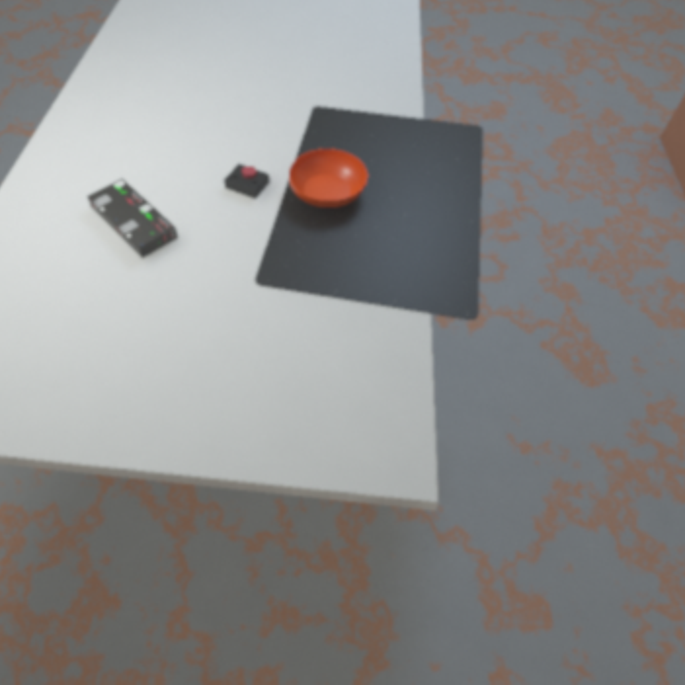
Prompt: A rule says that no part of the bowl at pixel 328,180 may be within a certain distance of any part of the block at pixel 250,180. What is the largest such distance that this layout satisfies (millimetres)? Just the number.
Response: 42

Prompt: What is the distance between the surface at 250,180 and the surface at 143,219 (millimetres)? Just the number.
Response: 215

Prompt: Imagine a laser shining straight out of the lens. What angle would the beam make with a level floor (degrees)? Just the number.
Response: 55

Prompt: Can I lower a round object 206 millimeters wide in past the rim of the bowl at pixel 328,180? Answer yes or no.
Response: no

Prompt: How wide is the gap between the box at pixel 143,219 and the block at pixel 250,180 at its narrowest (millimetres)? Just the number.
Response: 143

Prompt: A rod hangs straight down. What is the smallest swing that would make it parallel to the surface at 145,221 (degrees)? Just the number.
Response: 90

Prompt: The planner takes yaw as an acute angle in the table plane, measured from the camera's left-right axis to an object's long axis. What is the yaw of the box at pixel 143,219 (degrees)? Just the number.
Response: 45

